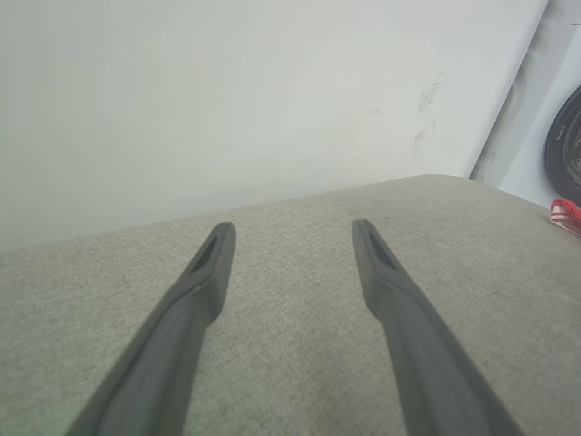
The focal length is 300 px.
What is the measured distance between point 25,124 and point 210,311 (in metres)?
0.328

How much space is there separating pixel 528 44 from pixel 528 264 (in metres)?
0.730

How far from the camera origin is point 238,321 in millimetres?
146

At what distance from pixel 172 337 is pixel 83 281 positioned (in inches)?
4.95

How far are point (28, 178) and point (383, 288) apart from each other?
369mm

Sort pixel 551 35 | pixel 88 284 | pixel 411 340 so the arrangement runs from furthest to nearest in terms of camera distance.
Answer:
pixel 551 35, pixel 88 284, pixel 411 340

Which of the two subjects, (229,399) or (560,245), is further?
(560,245)

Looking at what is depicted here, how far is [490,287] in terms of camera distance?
204 millimetres

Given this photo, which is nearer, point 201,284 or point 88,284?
point 201,284

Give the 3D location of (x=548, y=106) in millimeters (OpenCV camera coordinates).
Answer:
(627, -270, 662)

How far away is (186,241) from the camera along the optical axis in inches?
8.20

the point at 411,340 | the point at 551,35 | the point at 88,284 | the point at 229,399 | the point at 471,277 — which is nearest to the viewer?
the point at 411,340

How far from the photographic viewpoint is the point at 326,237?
23.2 centimetres

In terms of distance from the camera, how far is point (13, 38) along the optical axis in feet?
0.833

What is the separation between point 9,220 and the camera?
1.002 feet

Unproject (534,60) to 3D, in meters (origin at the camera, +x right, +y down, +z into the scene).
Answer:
(0.595, -0.385, 0.662)

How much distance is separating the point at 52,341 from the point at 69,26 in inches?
11.45

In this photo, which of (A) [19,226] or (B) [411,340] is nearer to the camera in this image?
(B) [411,340]

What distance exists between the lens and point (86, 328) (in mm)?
134

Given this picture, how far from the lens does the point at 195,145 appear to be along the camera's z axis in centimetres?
38.7

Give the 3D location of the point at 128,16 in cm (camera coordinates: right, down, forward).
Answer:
(-16.0, -19.9, 28.9)

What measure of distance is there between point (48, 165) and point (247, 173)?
234 millimetres

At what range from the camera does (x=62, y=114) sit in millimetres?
295
